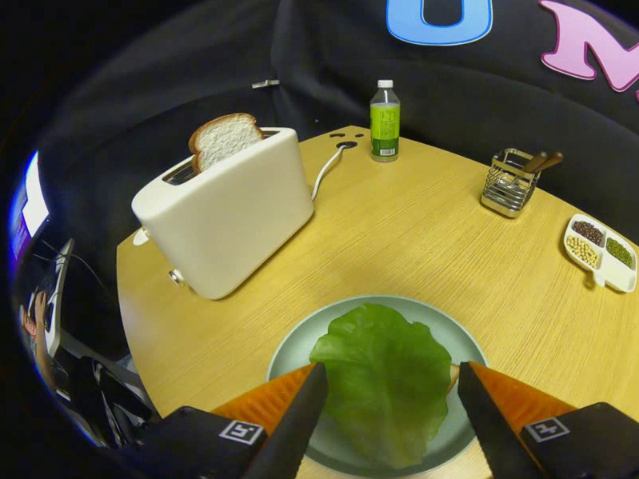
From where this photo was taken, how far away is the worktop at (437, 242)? 34.3 centimetres
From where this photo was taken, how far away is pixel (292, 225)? 37.8 centimetres
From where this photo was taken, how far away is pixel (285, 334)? 27.7 centimetres
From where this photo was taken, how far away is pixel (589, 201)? 33.3 centimetres
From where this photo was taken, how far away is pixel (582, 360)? 14.7 centimetres
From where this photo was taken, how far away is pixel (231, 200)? 27.8 centimetres
